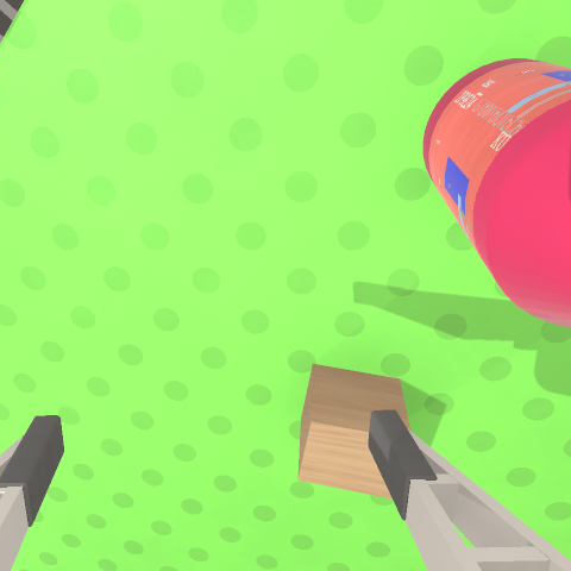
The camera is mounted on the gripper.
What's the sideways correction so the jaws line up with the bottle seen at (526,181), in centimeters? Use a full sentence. Centering the tool tip on the bottle seen at (526,181) calls for a sideways translation of 7.1 cm to the right.
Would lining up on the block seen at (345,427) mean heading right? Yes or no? Yes.
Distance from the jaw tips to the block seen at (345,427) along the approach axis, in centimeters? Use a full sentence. The forward offset of the block seen at (345,427) from the gripper's fingertips along the gripper's axis is 10.2 cm.
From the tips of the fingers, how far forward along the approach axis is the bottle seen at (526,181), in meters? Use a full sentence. Only counting the approach direction, the bottle seen at (526,181) is forward of the fingertip plane by 0.021 m.
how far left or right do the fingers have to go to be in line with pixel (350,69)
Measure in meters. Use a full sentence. The left-right offset of pixel (350,69) with respect to the end effector is 0.054 m to the right.
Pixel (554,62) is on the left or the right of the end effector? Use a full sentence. With the gripper as reference, pixel (554,62) sits to the right.
